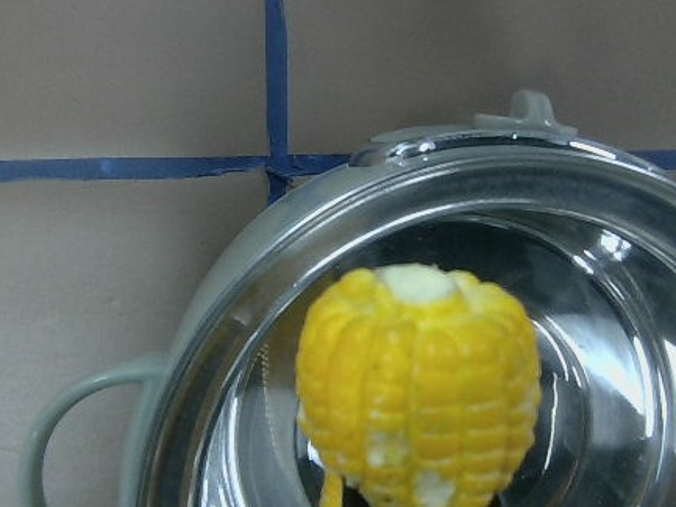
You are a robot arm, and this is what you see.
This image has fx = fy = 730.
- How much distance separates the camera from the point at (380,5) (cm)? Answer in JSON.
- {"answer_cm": 33.8}
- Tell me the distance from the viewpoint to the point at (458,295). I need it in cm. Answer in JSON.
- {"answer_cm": 14.6}
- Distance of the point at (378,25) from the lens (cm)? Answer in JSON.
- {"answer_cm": 33.9}
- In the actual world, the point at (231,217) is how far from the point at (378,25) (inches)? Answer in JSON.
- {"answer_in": 4.4}
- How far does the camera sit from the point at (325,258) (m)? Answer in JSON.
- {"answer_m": 0.217}
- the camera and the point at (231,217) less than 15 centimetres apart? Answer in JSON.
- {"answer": false}
